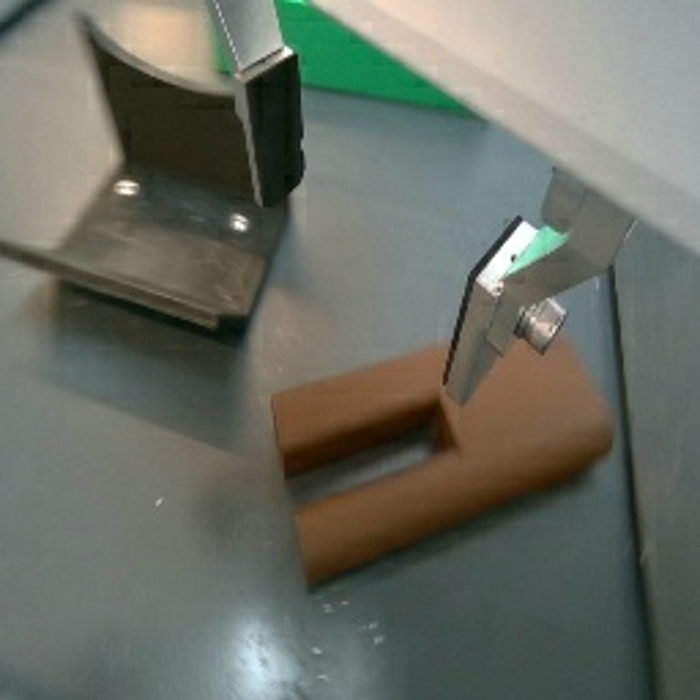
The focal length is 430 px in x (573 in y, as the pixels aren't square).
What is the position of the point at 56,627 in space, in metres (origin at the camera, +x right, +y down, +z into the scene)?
(-0.113, 0.082, 0.167)

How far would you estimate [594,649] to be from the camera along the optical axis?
6.93 inches

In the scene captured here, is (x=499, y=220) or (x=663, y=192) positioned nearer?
(x=663, y=192)

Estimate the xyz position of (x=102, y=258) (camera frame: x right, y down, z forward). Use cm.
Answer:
(-13.8, -4.0, 24.4)

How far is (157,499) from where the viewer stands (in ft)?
0.63

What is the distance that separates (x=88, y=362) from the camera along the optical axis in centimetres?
22.1

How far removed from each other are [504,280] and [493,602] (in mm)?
122

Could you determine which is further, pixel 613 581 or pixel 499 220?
pixel 499 220

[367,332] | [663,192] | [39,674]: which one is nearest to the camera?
[663,192]

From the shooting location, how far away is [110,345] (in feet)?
0.74

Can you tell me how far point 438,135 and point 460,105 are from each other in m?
0.04

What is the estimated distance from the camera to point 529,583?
18.6cm

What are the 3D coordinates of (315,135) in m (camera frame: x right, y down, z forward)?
(-0.020, -0.122, 0.322)

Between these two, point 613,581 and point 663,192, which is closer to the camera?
point 663,192

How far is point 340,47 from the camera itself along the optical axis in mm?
329

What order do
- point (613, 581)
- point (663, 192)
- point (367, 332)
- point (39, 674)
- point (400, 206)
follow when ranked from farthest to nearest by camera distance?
1. point (400, 206)
2. point (367, 332)
3. point (613, 581)
4. point (39, 674)
5. point (663, 192)

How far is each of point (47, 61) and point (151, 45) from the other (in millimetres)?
81

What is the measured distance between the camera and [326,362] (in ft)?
0.76

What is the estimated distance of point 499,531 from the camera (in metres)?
0.20

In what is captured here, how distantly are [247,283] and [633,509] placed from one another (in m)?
0.22

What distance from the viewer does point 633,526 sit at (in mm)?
200
